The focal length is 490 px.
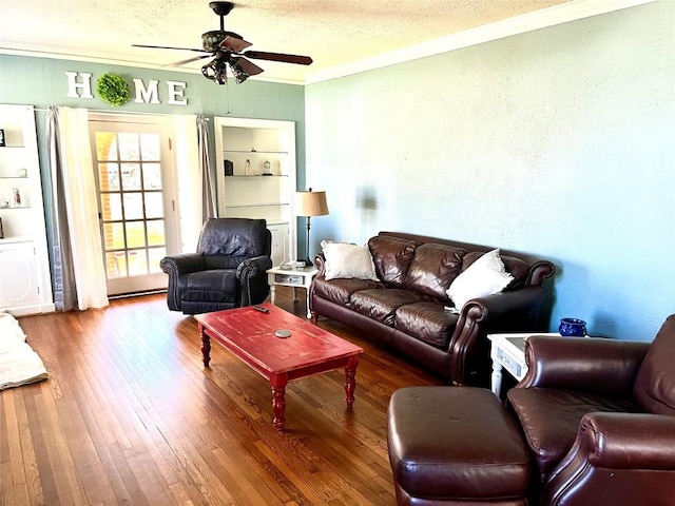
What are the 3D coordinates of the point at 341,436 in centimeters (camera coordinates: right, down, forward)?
(2, 106, 283)

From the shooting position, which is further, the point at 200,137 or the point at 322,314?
the point at 200,137

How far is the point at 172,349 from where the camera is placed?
412cm

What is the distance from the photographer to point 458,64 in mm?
4359

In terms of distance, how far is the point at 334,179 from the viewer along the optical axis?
20.0 feet

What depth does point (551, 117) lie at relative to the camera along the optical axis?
12.0ft

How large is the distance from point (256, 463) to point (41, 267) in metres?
3.73

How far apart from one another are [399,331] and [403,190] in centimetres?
180

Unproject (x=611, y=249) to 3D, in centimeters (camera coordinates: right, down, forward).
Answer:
(188, -3, 336)

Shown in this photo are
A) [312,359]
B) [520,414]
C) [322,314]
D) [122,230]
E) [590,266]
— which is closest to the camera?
[520,414]

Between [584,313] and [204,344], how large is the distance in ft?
9.34

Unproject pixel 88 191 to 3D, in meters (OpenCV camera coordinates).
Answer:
(-2.59, -0.64, 5.09)

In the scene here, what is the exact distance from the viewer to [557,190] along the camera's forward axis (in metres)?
3.68

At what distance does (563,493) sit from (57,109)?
5258 millimetres

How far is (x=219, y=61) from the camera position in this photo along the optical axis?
3.48 metres

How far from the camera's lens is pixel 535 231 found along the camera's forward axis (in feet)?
12.7

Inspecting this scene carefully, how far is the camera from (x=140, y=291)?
5.85m

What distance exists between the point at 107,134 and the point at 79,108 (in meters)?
0.42

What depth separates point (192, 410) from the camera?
3.10 meters

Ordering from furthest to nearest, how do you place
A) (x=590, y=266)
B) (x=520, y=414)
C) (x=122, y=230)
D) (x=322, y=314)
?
1. (x=122, y=230)
2. (x=322, y=314)
3. (x=590, y=266)
4. (x=520, y=414)

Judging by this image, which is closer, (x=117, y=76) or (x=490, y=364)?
(x=490, y=364)

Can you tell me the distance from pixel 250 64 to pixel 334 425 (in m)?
2.57

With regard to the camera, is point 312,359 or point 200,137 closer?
point 312,359
